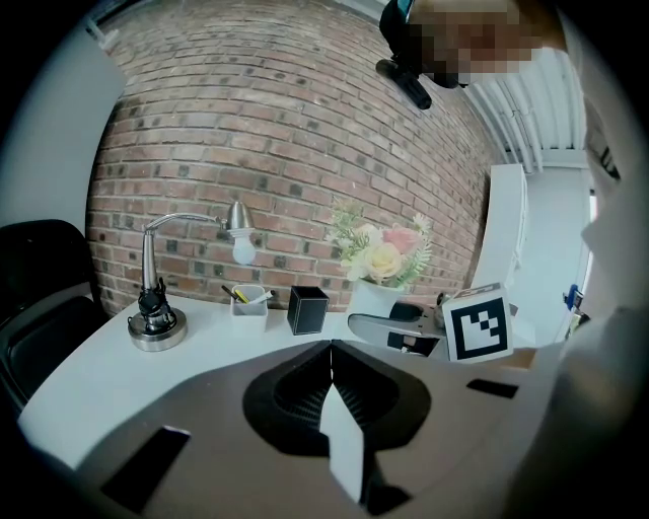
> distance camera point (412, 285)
723 millimetres.
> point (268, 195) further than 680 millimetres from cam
No.
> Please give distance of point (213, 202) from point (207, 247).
141 millimetres.
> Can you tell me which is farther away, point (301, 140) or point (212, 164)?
Point (301, 140).
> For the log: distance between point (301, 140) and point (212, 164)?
286 millimetres.
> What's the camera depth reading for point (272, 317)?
456 millimetres.
